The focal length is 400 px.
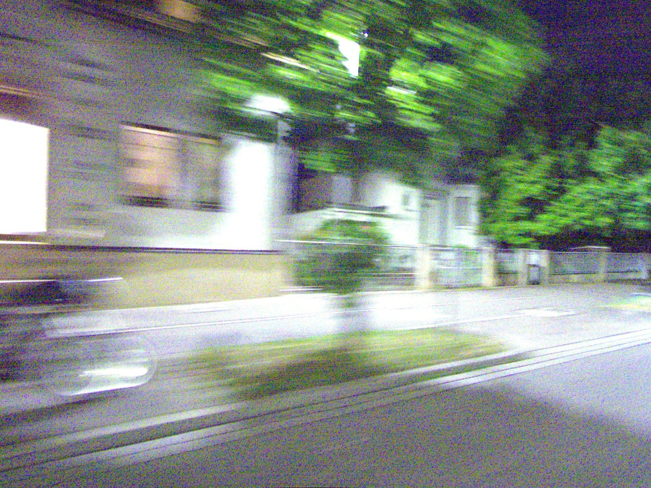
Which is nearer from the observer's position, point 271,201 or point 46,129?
point 46,129

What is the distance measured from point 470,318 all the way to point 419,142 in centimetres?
412

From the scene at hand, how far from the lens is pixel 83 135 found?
702 centimetres

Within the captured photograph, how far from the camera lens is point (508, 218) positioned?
1649 centimetres

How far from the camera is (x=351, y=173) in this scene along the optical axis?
6022 millimetres

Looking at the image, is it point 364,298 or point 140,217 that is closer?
point 364,298

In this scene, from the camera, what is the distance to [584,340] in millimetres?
6572

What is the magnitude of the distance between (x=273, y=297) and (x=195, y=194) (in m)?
2.66

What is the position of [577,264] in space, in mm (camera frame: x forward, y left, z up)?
(16401, -10156, -810)

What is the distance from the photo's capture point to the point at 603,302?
10.2 m

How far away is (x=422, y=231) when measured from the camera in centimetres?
1881

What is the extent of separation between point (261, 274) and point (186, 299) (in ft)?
5.55

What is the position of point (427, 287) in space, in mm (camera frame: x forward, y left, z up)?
(11350, -2859, -1184)

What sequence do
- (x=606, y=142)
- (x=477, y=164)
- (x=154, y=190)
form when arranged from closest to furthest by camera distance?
1. (x=154, y=190)
2. (x=606, y=142)
3. (x=477, y=164)

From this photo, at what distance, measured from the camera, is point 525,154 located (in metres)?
16.2

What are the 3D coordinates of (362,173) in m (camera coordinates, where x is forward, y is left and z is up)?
(5.18, -0.48, 0.87)

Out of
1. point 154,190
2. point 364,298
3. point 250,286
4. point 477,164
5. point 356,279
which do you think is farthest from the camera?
point 477,164

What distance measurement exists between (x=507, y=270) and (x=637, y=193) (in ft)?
15.2

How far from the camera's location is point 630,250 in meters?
18.7

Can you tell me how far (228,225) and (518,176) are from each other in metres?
10.8

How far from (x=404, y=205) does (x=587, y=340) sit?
11877 mm

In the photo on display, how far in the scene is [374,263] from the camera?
4.94 meters

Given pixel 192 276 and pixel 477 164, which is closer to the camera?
pixel 192 276
